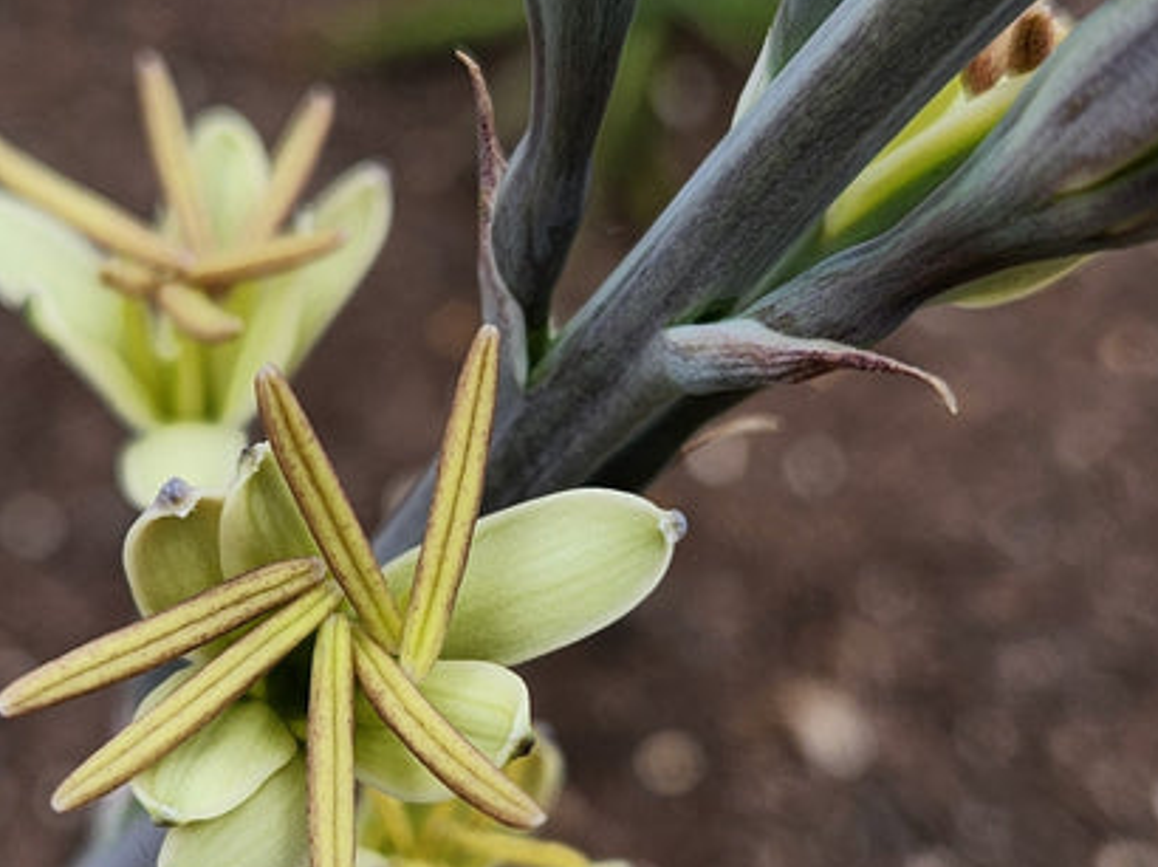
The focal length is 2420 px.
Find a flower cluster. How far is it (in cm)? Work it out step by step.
Pixel: (351, 679)
Opposite edges: (159, 862), (617, 492)
Apparent size = sqrt((617 - 159)**2 + (862 - 492)**2) = 589 px
Physical size ~ 4.2 cm
Distance = focal length * physical size / apparent size = 2420 * 4.2 / 589 = 17.3 cm
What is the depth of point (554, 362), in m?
0.18
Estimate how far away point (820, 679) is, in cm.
43.6
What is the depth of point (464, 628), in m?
0.18
